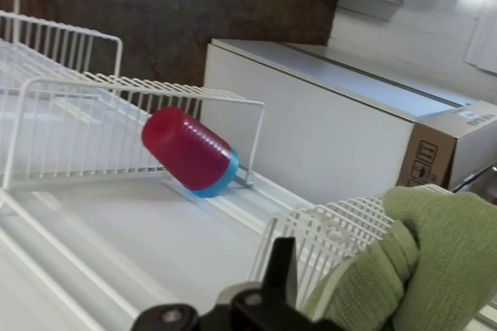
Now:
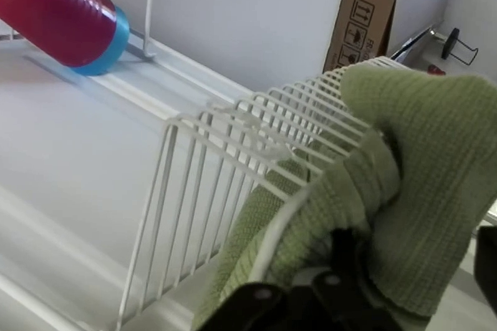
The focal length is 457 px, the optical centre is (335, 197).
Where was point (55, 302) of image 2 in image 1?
out of view
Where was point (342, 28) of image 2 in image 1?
[408, 165]
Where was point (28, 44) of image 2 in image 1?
[166, 174]
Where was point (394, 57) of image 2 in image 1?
[455, 189]
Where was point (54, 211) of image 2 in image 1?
[176, 290]
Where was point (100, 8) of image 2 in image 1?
[220, 149]
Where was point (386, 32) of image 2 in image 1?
[449, 168]
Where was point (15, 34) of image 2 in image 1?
[159, 167]
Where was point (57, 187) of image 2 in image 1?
[179, 274]
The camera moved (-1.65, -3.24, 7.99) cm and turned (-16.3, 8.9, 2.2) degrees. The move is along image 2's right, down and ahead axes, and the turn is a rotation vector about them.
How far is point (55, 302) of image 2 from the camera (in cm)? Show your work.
Match in image 1: out of view, so can't triangulate
Depth ≈ 22.9 cm
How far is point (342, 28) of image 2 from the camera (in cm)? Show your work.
Match in image 1: (408, 165)
Lens distortion: small
Without the rotation = (408, 165) rotated by (16.3, -8.9, -2.2) degrees = (334, 27)
Parallax in x = 334 - 342 = -8 px, too small to triangulate
Depth ≈ 99.1 cm
